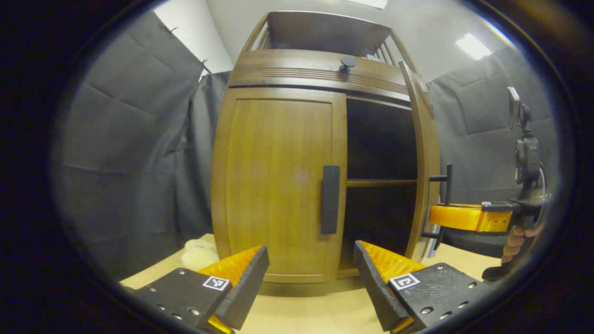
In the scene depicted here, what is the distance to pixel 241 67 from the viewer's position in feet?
1.01

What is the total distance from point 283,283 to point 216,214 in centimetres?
22.3

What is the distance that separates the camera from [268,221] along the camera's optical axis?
0.29m

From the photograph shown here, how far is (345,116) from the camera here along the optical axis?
0.995 ft

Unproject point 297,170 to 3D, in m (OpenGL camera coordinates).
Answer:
(0.001, -0.007, -0.296)

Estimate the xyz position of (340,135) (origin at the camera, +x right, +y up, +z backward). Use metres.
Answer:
(0.082, 0.067, -0.301)

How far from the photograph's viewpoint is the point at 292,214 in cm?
29.0

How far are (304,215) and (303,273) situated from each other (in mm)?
154

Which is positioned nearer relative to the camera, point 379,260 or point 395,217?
point 379,260

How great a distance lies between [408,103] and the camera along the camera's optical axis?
1.015 feet

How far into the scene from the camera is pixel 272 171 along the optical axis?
0.963ft

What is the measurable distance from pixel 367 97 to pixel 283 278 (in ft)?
1.57

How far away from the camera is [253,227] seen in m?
0.28

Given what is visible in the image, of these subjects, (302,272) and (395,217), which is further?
(395,217)

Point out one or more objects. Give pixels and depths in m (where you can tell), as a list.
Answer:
- pale table (306, 315)
- shelf (382, 182): 0.313 m
- shoe cabinet (306, 65): 0.311 m
- dark upright handle (330, 199): 0.266 m

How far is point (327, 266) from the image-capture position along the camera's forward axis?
0.28 m

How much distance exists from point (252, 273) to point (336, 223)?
7.73 inches

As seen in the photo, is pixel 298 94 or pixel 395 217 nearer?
pixel 298 94
